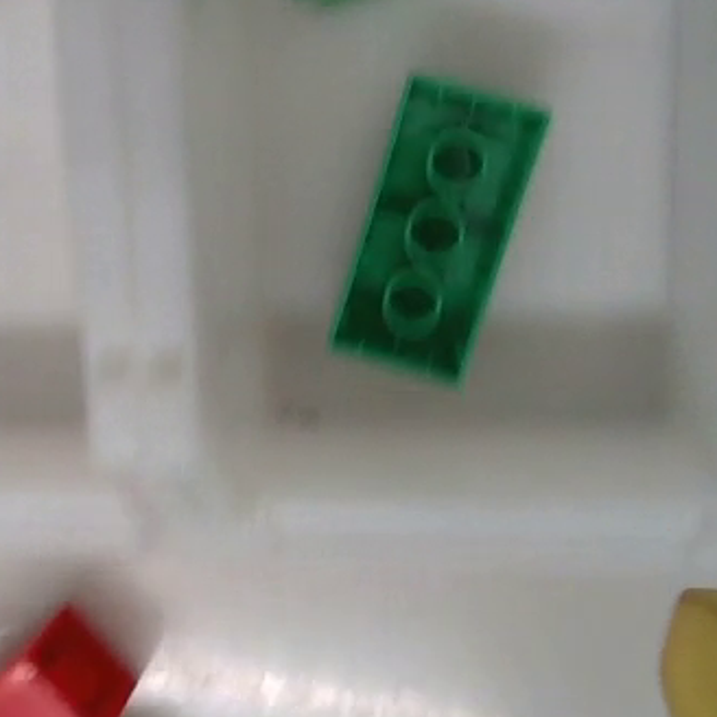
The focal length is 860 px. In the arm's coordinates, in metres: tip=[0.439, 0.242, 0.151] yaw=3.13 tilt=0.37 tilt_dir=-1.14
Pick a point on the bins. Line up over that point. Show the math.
Bins: pixel (127, 234)
Spot straight below the gripper: (340, 387)
Offset right in the picture ≈ -0.031 m
Offset up in the picture ≈ 0.042 m
Picture right, in the arm's axes = (cos(yaw), sin(yaw)) = (cos(3.13), sin(3.13)) = (-1.000, 0.012)
Picture up, in the arm's axes = (-sin(yaw), cos(yaw)) = (-0.012, -1.000)
Move = offset right * picture right + offset up * picture up = -0.031 * (-1.000, 0.012) + 0.042 * (-0.012, -1.000) = (0.030, -0.042) m
New position = tip + move = (0.439, 0.242) + (0.030, -0.042) = (0.469, 0.200) m
Distance to move = sqrt(0.030^2 + (-0.042)^2) = 0.052 m
Lined up already (within 0.02 m)? 0.052 >= 0.02, so no
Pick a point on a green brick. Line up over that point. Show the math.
Green brick: pixel (440, 230)
Spot straight below the gripper: (340, 387)
Offset right in the picture ≈ 0.023 m
Offset up in the picture ≈ 0.041 m
Picture right, in the arm's axes = (cos(yaw), sin(yaw)) = (cos(3.13), sin(3.13)) = (-1.000, 0.012)
Picture up, in the arm's axes = (-sin(yaw), cos(yaw)) = (-0.012, -1.000)
Move = offset right * picture right + offset up * picture up = 0.023 * (-1.000, 0.012) + 0.041 * (-0.012, -1.000) = (-0.023, -0.041) m
New position = tip + move = (0.439, 0.242) + (-0.023, -0.041) = (0.416, 0.201) m
Distance to move = sqrt((-0.023)^2 + (-0.041)^2) = 0.047 m
Lined up already (within 0.02 m)? 0.047 >= 0.02, so no
